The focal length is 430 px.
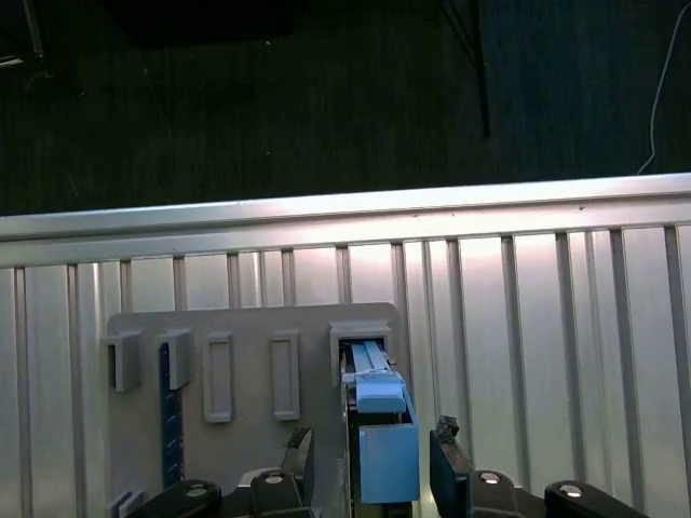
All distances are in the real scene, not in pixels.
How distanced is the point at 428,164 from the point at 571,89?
1.474ft

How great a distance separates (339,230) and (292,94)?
95.0cm

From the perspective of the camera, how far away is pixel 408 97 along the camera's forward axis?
1.141m

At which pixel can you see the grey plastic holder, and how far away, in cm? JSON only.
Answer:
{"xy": [249, 356], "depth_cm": 29.7}

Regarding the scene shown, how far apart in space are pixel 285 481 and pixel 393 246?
223 mm

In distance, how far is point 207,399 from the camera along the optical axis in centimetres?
28.7

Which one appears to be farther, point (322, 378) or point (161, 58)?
point (161, 58)

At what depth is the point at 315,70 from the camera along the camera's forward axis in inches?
45.16

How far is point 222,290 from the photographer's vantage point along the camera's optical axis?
308mm

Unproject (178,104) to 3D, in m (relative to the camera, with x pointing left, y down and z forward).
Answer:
(0.452, -0.432, 1.148)

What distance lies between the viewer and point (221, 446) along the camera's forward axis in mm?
296

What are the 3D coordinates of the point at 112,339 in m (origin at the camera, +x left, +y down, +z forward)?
(0.152, 0.049, 0.277)

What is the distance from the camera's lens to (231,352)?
11.59 inches

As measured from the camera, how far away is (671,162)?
1148 mm

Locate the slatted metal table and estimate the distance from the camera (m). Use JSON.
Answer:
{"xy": [561, 323], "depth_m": 0.306}

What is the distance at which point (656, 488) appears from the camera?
299mm

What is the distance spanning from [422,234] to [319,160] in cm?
87.4

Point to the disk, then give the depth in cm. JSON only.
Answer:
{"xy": [381, 432], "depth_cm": 14.7}

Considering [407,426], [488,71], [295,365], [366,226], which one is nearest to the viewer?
[407,426]

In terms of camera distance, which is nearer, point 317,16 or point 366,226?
point 366,226
